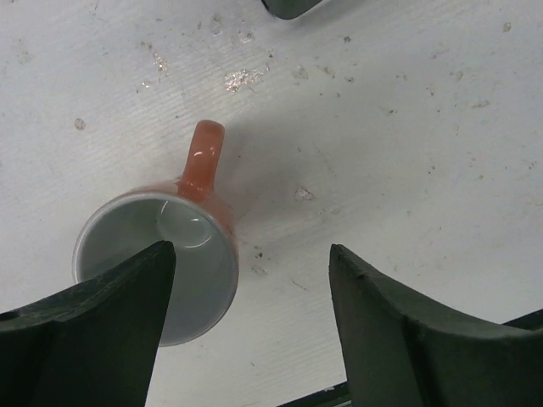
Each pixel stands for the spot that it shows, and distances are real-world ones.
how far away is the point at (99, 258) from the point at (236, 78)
12.6 cm
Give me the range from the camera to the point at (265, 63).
21.5 cm
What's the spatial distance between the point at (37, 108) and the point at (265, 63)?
13.8 cm
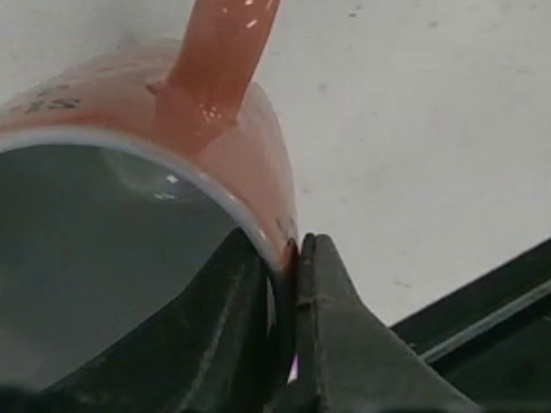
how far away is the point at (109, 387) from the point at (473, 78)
27.3 cm
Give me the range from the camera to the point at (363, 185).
32.3 cm
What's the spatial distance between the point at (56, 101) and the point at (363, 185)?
20.7 cm
